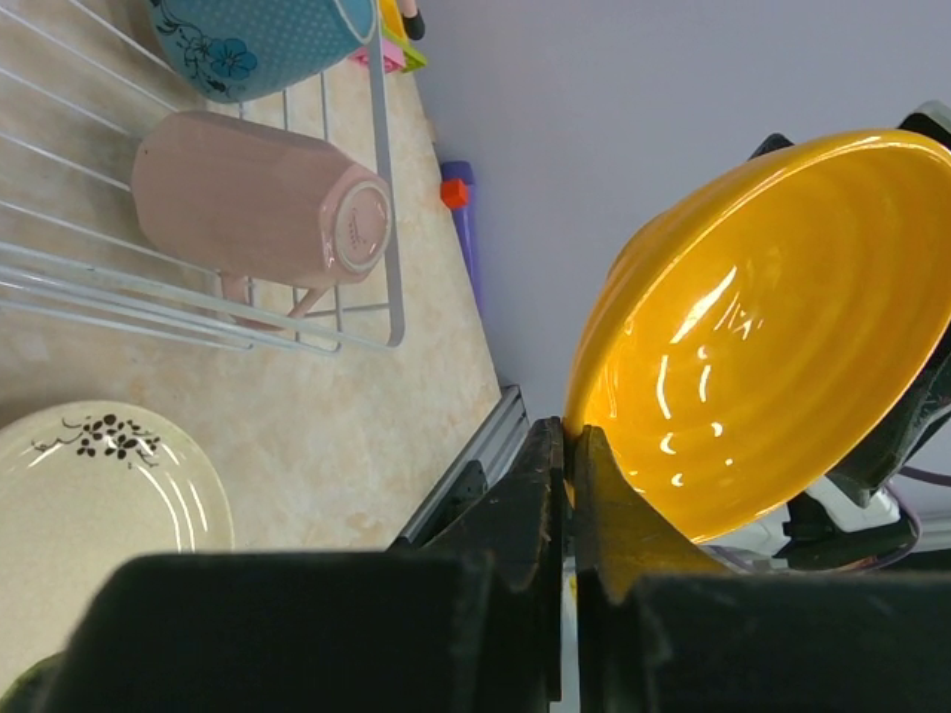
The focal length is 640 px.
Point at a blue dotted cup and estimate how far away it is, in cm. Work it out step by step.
Position in the image: (244, 45)
Opposite edges: (164, 51), (354, 51)
Size in the image = 354 - 164 = 190 px
True size: about 10.4 cm
Distance = focal length * true size / size in the image = 640 * 10.4 / 190 = 35.0 cm
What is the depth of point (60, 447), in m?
0.288
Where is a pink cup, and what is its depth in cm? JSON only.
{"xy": [262, 207], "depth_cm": 30.5}
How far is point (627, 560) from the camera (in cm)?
7.3
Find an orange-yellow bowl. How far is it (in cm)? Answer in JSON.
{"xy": [782, 293], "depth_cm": 17.9}
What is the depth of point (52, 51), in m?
0.324
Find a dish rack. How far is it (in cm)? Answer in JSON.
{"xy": [43, 260], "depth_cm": 30.1}
